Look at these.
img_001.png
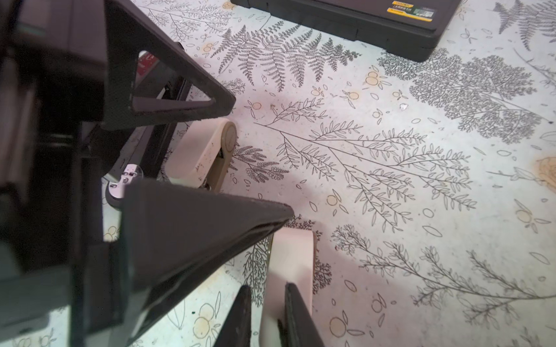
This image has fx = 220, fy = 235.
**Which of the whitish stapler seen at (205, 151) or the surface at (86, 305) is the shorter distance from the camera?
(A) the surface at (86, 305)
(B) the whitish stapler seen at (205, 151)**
A

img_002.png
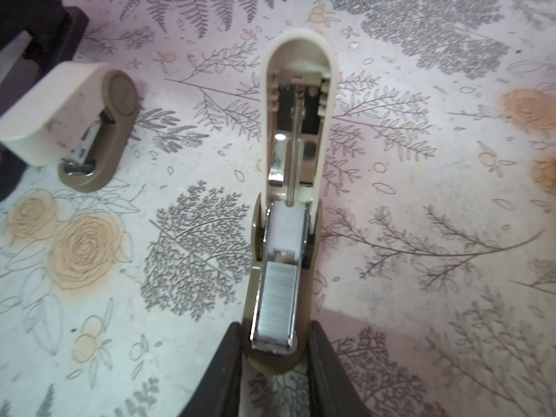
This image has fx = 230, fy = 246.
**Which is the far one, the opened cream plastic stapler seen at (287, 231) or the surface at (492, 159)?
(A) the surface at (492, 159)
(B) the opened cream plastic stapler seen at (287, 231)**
A

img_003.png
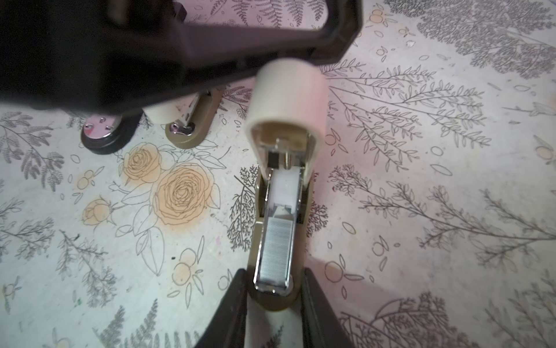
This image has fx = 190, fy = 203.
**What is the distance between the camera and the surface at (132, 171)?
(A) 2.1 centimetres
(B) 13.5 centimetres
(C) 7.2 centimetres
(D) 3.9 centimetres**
B

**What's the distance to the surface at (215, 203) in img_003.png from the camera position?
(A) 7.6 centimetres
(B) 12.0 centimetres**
B

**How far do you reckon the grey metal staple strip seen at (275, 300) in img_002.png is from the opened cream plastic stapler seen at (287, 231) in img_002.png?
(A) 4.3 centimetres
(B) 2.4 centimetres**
B

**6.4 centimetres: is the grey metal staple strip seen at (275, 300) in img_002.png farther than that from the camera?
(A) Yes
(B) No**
A

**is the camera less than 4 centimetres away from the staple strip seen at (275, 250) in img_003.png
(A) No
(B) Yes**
A

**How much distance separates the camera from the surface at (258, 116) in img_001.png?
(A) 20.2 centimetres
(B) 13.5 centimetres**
A

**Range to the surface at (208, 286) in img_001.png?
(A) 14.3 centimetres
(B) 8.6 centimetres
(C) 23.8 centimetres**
A

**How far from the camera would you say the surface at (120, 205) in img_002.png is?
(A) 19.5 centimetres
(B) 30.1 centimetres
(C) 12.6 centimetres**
C

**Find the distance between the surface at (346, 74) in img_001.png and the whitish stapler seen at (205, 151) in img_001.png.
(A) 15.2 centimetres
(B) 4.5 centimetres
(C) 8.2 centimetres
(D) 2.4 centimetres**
A

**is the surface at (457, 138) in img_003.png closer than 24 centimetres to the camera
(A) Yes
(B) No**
A

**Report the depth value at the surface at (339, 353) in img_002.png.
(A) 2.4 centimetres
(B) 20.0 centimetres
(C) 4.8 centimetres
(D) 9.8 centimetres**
D

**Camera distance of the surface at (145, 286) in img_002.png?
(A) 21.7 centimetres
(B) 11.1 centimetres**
B

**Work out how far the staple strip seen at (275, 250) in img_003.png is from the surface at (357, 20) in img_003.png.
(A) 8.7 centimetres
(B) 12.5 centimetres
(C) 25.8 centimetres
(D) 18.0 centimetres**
A

